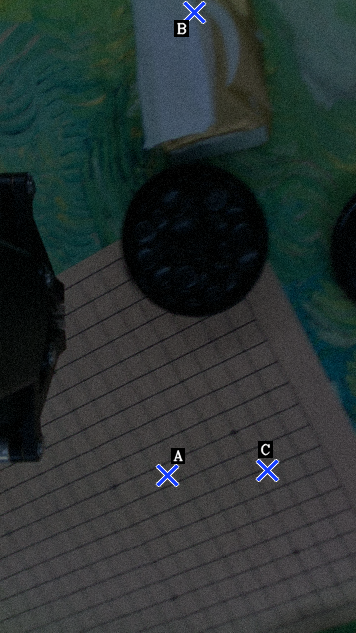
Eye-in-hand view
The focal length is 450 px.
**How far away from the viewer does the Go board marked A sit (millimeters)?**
461

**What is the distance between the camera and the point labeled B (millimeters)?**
340

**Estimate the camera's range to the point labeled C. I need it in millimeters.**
444

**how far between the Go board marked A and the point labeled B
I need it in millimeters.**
412

